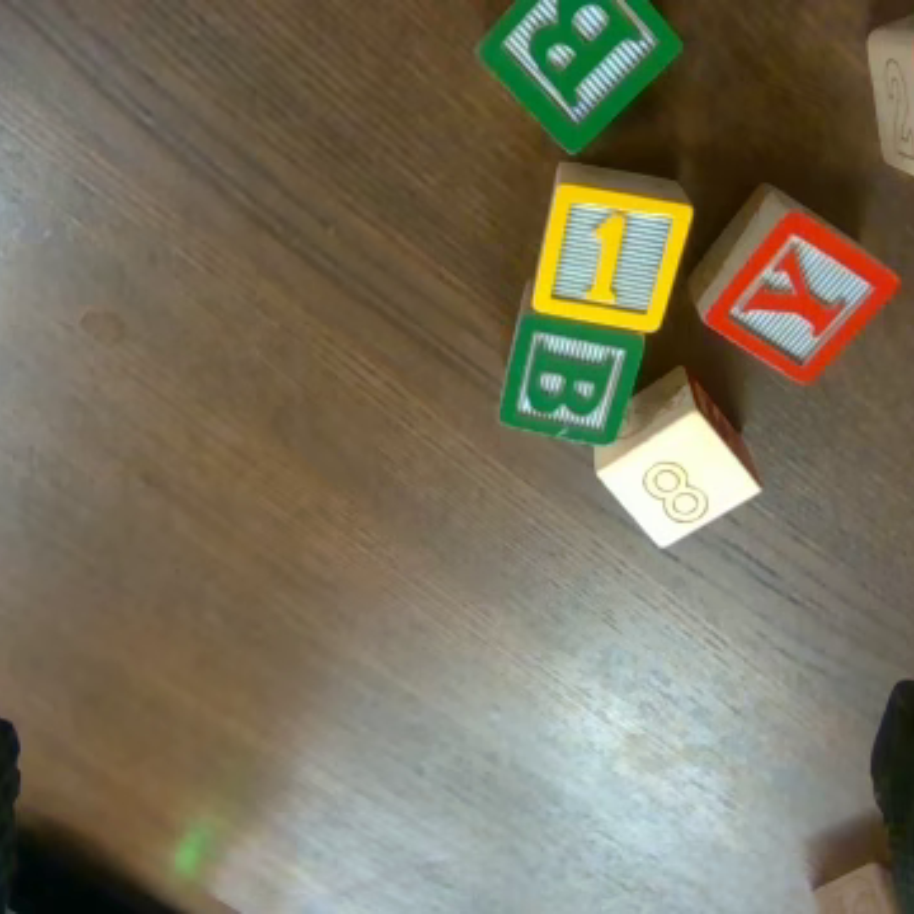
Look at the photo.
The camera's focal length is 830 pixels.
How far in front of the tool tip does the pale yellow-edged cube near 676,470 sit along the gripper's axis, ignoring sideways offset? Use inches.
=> Around 4.5 in.
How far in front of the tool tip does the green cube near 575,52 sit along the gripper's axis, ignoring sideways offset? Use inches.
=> Around 4.6 in.
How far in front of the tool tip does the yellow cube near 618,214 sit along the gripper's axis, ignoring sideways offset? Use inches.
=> Around 4.5 in.
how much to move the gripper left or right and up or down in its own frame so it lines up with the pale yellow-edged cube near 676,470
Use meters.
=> 0.065 m to the right; 0.022 m down.
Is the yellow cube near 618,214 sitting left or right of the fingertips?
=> Right.
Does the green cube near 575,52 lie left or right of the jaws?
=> Right.
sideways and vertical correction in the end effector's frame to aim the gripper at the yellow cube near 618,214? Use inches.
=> 1.7 in to the right; 1.6 in up.
